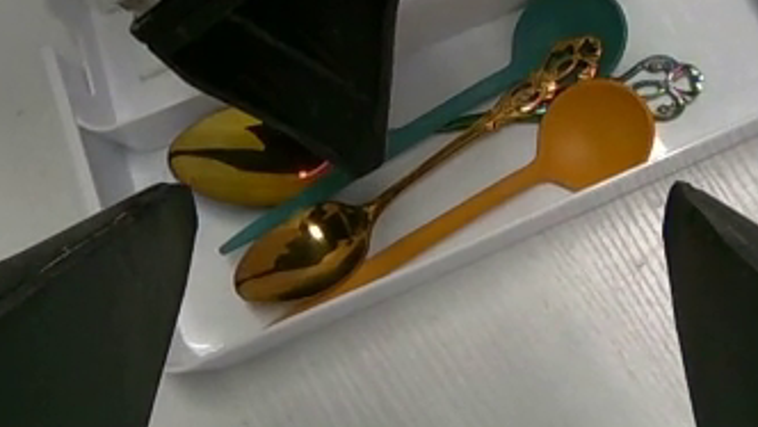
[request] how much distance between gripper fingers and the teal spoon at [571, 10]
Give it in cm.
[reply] 21.4cm
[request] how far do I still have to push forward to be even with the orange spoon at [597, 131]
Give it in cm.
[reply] 12.4cm
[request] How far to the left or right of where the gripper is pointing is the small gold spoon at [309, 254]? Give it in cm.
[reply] Left 5.1cm
